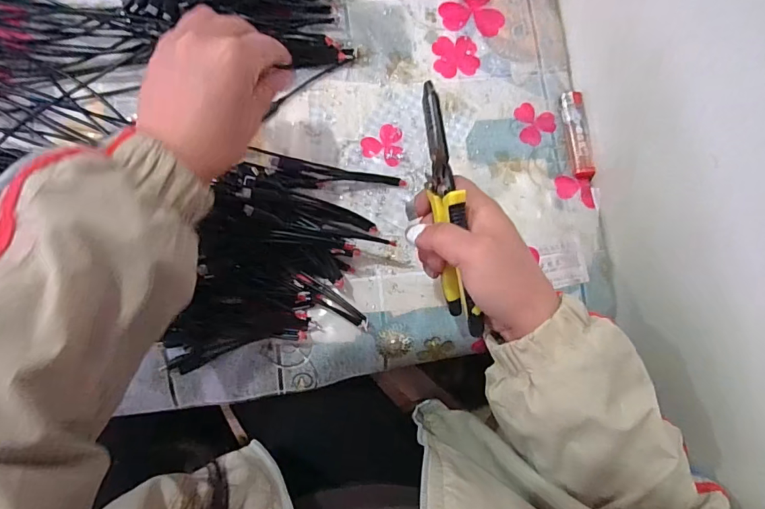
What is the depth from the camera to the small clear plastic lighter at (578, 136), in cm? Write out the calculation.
Edges: (570, 90), (585, 182)
True size parallel to the image plane ≈ 9.0 cm
Size in pixels = √((585 - 570)² + (182 - 90)²) = 93 px
Focal length ≈ 460 px
Distance from the camera = focal length × true size / size in pixels = 460 × 9.0 / 93 = 44.5 cm
